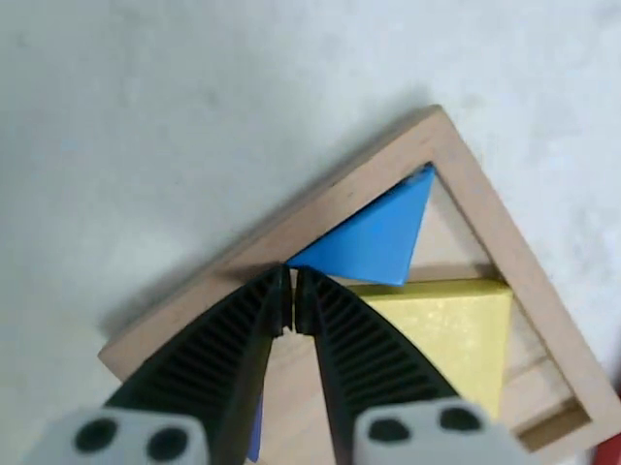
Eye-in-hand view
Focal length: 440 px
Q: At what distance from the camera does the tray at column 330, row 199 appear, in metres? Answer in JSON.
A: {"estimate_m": 0.125}
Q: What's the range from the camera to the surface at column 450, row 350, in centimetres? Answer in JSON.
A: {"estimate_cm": 14.1}
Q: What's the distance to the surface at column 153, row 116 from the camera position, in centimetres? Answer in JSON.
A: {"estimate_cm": 11.9}
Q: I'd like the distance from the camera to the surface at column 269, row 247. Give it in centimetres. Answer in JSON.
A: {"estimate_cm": 12.9}
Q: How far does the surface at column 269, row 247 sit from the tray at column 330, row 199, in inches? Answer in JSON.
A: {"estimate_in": 0.9}
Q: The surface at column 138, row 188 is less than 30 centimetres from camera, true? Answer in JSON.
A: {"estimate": true}
